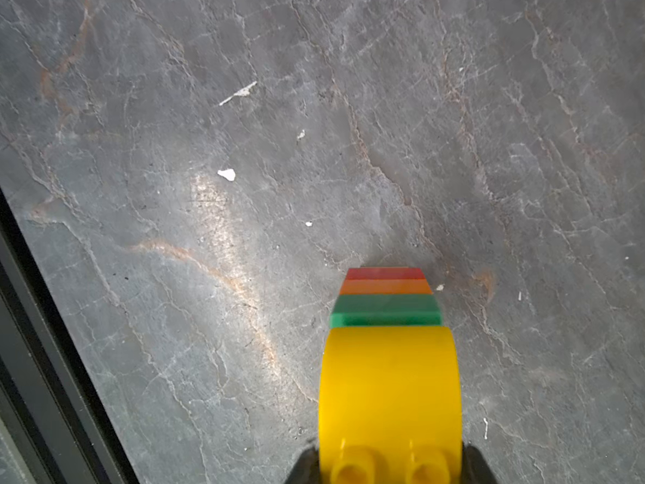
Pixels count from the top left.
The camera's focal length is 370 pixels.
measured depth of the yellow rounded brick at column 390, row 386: 7.9cm
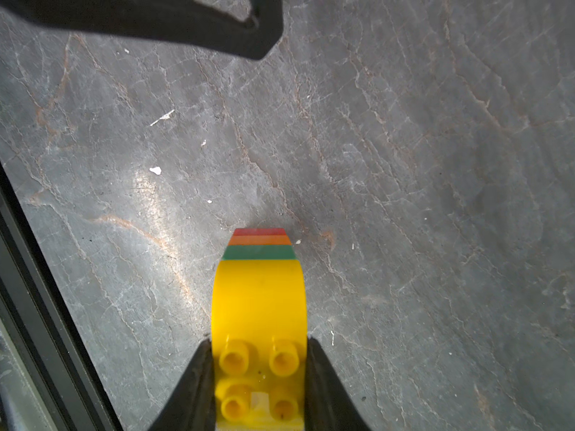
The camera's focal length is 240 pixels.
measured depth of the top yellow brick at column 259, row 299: 8.2cm
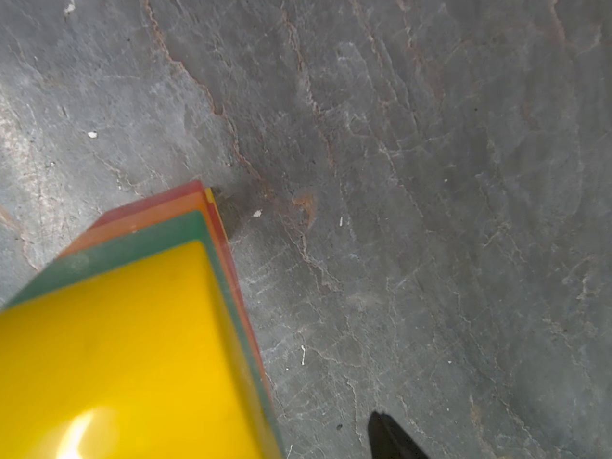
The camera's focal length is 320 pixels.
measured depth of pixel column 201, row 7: 15.2cm
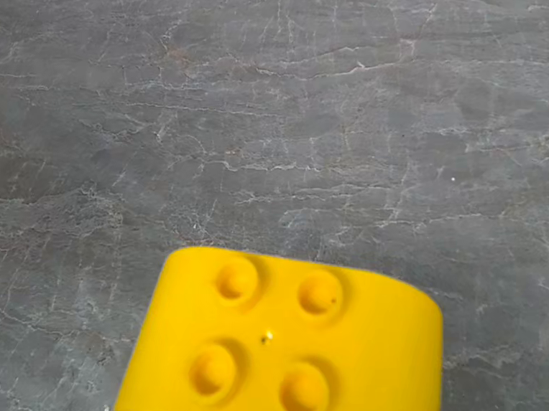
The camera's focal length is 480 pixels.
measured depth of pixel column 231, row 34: 37.6cm
